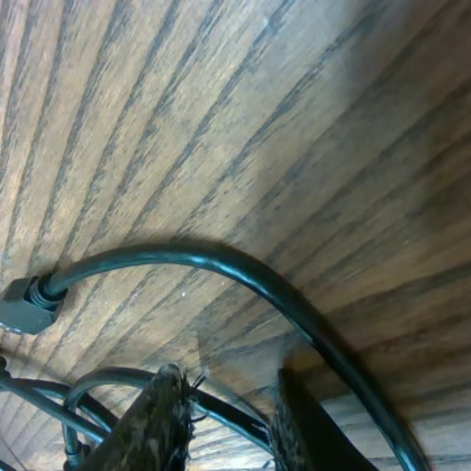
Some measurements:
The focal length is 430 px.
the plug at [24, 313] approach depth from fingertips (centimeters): 3.1
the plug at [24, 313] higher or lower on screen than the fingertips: higher
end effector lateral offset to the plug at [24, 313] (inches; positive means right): -2.5
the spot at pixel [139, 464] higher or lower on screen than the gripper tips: lower
